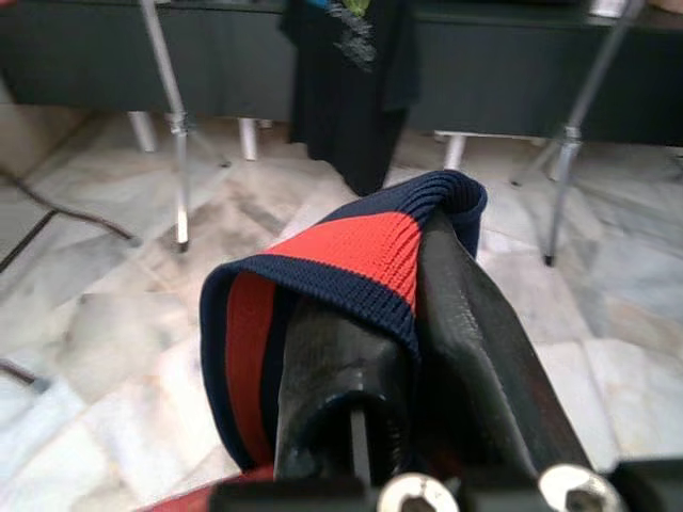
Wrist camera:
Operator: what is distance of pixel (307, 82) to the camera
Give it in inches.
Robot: roughly 44.0 inches
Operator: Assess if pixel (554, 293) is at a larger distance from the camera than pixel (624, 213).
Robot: no
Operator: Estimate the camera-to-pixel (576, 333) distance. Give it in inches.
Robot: roughly 40.1 inches
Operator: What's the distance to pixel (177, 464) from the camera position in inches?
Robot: roughly 31.9 inches
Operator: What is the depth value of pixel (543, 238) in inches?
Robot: roughly 48.7 inches
